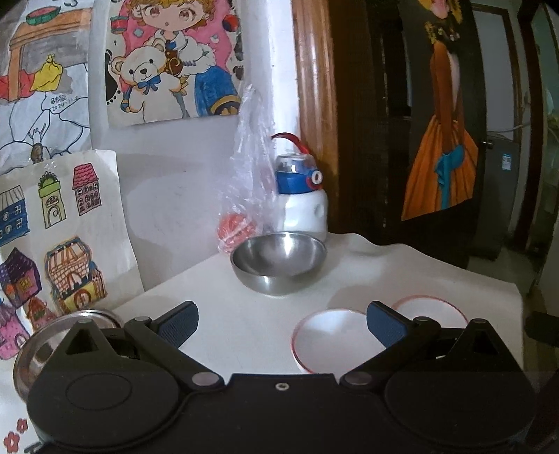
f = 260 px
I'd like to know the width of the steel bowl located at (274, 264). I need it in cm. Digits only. 11.6
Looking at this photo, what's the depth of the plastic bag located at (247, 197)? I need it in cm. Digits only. 36.5
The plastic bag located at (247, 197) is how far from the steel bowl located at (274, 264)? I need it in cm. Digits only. 10.1
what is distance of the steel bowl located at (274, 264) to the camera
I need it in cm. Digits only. 37.0
